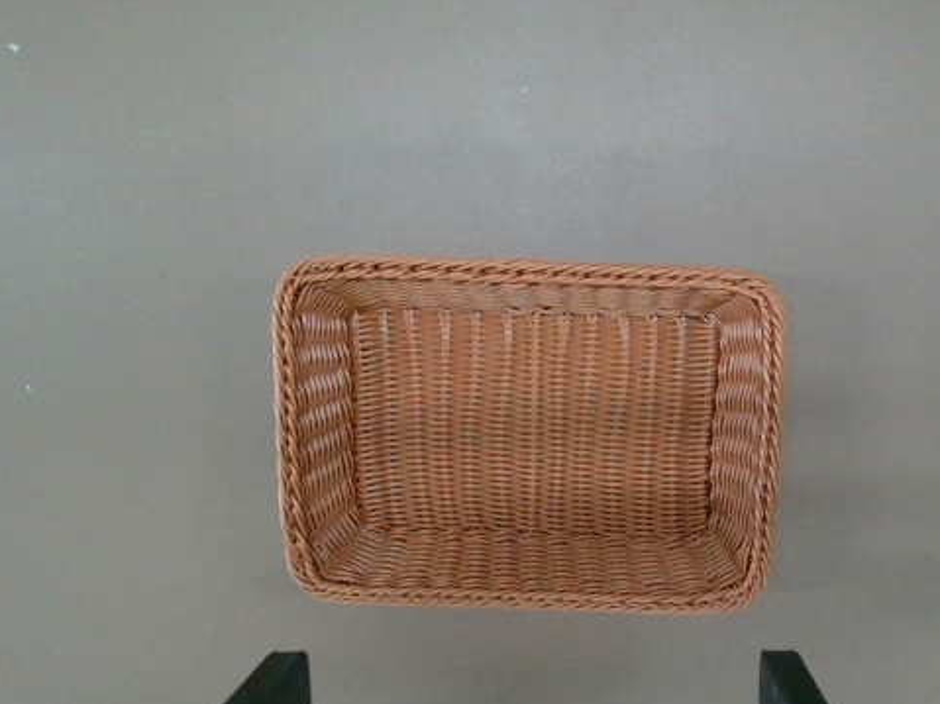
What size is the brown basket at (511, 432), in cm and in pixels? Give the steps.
Real span: about 33.9 cm
Edges: (279, 426), (779, 443)
Apparent span = sqrt((779 - 279)^2 + (443 - 426)^2) = 500 px
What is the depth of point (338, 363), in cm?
55.3
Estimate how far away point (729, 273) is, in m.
0.501
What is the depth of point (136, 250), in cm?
54.8
